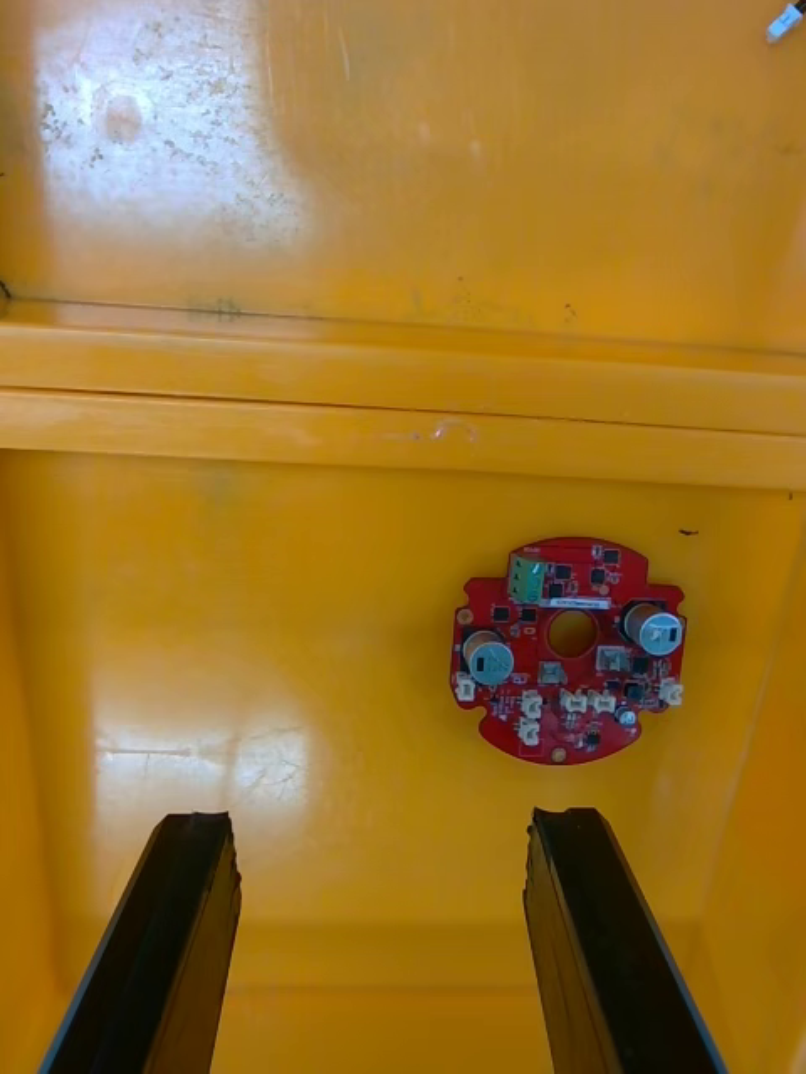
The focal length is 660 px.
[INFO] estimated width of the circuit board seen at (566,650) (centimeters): 9.0
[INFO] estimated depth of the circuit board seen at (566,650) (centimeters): 25.8
